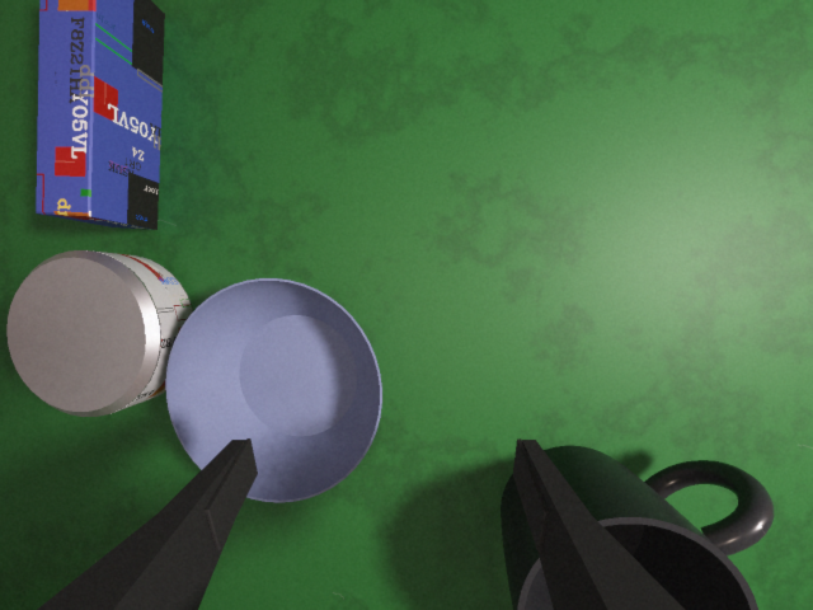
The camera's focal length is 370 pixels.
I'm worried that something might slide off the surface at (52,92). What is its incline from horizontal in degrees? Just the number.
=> 0
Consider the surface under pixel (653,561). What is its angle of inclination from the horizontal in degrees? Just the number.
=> 85
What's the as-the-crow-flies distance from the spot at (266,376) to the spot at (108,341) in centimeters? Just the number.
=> 8
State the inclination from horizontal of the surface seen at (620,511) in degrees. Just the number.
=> 88
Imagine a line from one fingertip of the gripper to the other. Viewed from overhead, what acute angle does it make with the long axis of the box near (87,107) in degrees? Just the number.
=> 86
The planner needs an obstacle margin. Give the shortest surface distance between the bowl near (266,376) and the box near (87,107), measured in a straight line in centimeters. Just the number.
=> 6
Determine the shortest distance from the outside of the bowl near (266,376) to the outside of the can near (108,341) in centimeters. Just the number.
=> 1
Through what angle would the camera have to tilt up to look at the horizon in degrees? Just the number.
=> 83
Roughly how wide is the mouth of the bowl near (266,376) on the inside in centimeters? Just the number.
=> 10
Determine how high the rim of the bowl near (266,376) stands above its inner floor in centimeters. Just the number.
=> 3
